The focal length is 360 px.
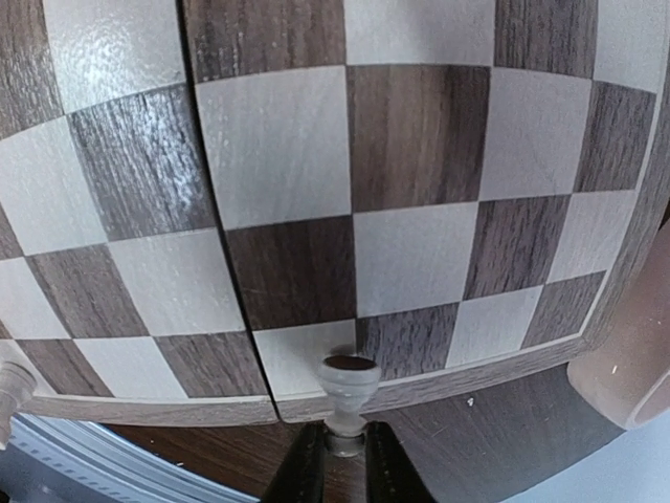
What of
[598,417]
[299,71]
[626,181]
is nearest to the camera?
[299,71]

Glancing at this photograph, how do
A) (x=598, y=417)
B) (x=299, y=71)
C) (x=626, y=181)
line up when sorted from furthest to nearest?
(x=598, y=417), (x=626, y=181), (x=299, y=71)

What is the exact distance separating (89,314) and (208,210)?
5.1cm

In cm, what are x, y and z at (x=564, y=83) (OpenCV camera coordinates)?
(5.1, -3.7, 6.3)

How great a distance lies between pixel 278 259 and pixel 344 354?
1.49 inches

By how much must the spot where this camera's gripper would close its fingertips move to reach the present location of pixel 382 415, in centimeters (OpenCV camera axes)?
(2.0, 3.2, 7.7)

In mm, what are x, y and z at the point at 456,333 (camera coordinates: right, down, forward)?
(35, 26, 102)

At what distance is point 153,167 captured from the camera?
63mm

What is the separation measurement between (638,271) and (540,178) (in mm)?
77

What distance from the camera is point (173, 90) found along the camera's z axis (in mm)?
56

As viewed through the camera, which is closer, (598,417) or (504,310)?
(504,310)

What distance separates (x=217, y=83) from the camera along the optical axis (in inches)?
2.22

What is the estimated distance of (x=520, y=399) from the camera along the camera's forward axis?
189 millimetres

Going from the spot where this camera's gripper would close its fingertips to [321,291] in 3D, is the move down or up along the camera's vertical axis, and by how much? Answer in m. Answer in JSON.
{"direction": "up", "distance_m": 0.044}

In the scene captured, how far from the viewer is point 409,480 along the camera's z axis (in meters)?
0.063

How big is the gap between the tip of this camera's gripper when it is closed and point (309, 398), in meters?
0.021

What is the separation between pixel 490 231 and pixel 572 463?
0.496 metres

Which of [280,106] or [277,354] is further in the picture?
[277,354]

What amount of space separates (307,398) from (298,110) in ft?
0.289

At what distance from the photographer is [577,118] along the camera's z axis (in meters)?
0.069

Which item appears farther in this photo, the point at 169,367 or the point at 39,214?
the point at 169,367

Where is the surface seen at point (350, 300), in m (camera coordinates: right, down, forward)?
(0.003, 0.013, 0.088)

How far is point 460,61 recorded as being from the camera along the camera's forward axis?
0.195 feet

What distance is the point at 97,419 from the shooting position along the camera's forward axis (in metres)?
0.110

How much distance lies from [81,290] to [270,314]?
5.2 cm

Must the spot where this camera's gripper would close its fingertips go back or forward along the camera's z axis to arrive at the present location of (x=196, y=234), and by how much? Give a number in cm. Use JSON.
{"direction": "back", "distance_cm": 2.0}

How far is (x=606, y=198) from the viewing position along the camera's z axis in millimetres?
83
